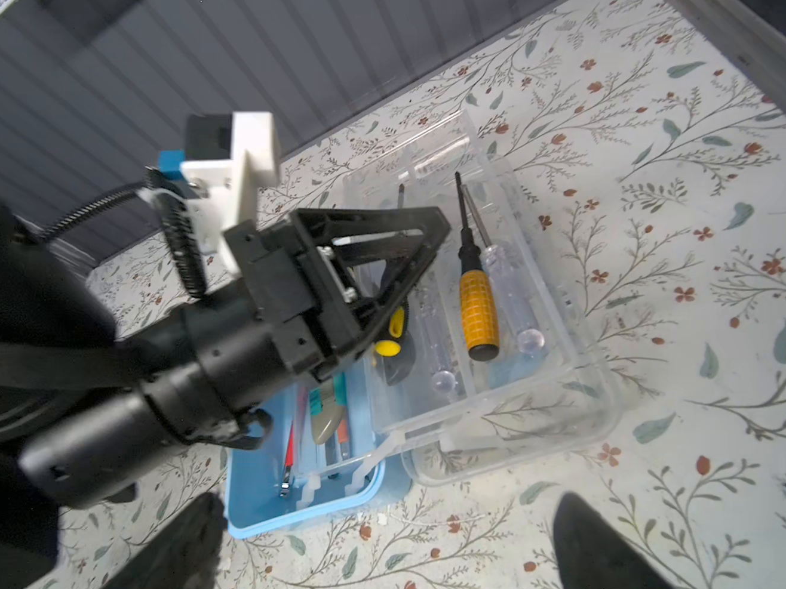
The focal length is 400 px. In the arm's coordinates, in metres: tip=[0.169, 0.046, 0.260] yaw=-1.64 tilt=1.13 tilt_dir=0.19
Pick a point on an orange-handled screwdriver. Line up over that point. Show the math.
Orange-handled screwdriver: at (478, 309)
Going straight down, the gripper lands at: (555, 557)
Gap right in the image ≈ 0.001 m
Gap up in the image ≈ 0.118 m
Image right, in the arm's axes = (cos(yaw), sin(yaw)) = (cos(-1.64), sin(-1.64)) = (-0.069, -0.998)
Image up, in the arm's axes = (-sin(yaw), cos(yaw)) = (0.998, -0.069)
Move = gap right * image right + gap up * image up = 0.001 * (-0.069, -0.998) + 0.118 * (0.998, -0.069) = (0.118, -0.009) m
Goal = tip + move = (0.169, 0.046) + (0.118, -0.009) = (0.287, 0.037) m
Distance to move = sqrt(0.118^2 + (-0.009)^2) = 0.118 m
Lined up to begin with (within 0.02 m)? 0.118 >= 0.02, so no
